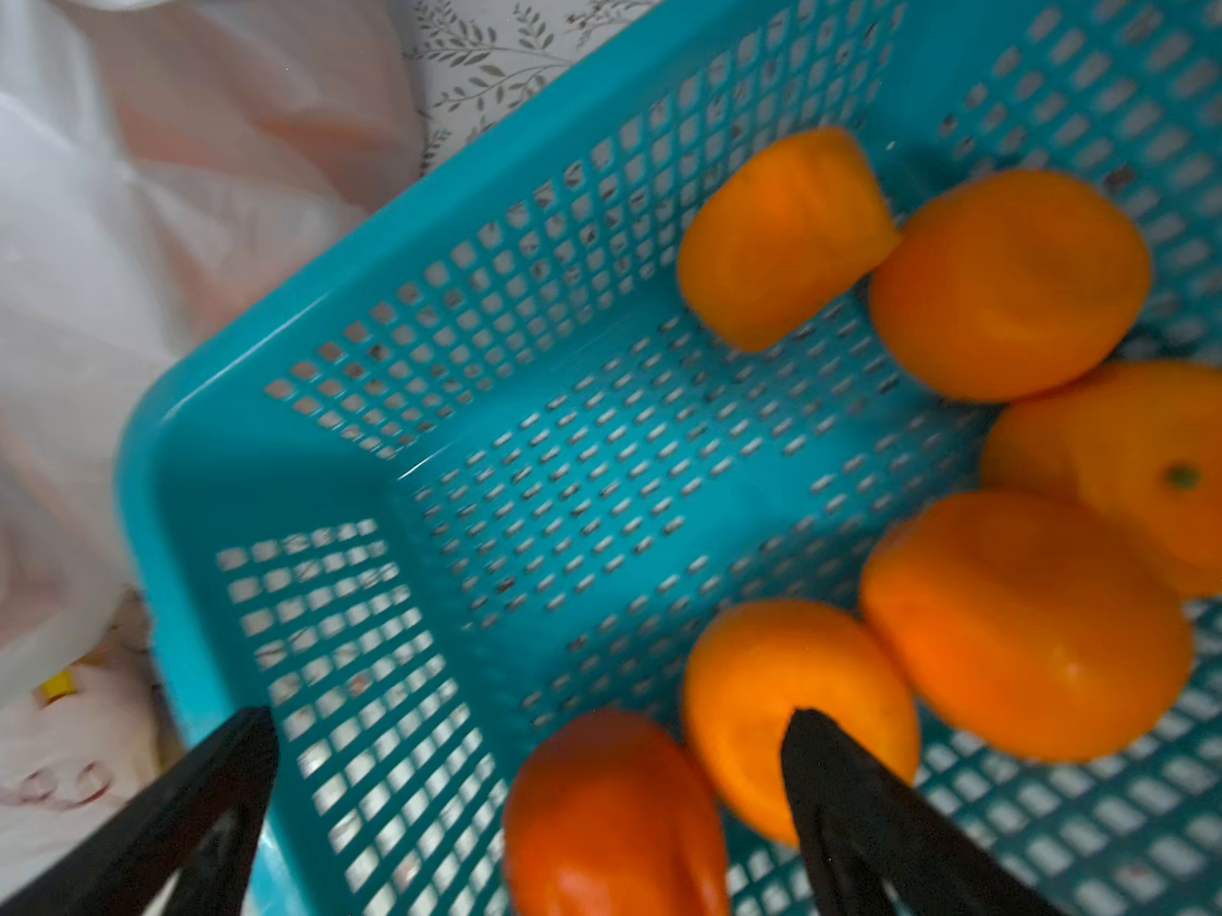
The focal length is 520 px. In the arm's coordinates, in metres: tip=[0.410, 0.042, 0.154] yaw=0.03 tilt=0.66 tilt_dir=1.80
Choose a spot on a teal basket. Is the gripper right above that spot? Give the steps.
Teal basket: at (461, 482)
Going straight down, the gripper lands at: (585, 629)
Offset right in the picture ≈ -0.057 m
Offset up in the picture ≈ 0.061 m
Picture right, in the arm's axes = (cos(yaw), sin(yaw)) = (cos(0.03), sin(0.03)) = (1.000, 0.030)
Picture up, in the arm's axes = (-sin(yaw), cos(yaw)) = (-0.030, 1.000)
Move = offset right × picture right + offset up × picture up = -0.057 × (1.000, 0.030) + 0.061 × (-0.030, 1.000) = (-0.059, 0.059) m
Goal = tip + move = (0.410, 0.042) + (-0.059, 0.059) = (0.351, 0.101) m
Distance to move = √((-0.059)² + 0.059²) = 0.083 m
Lined up (within 0.02 m)? 0.083 ≥ 0.02, so no
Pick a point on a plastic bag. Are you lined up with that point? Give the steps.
Plastic bag: at (84, 175)
Going straight down, the gripper lands at: (585, 629)
Offset right in the picture ≈ -0.109 m
Offset up in the picture ≈ 0.113 m
Picture right, in the arm's axes = (cos(yaw), sin(yaw)) = (cos(0.03), sin(0.03)) = (1.000, 0.030)
Picture up, in the arm's axes = (-sin(yaw), cos(yaw)) = (-0.030, 1.000)
Move = offset right × picture right + offset up × picture up = -0.109 × (1.000, 0.030) + 0.113 × (-0.030, 1.000) = (-0.112, 0.110) m
Goal = tip + move = (0.410, 0.042) + (-0.112, 0.110) = (0.298, 0.152) m
Distance to move = √((-0.112)² + 0.110²) = 0.157 m
Lined up (within 0.02 m)? 0.157 ≥ 0.02, so no
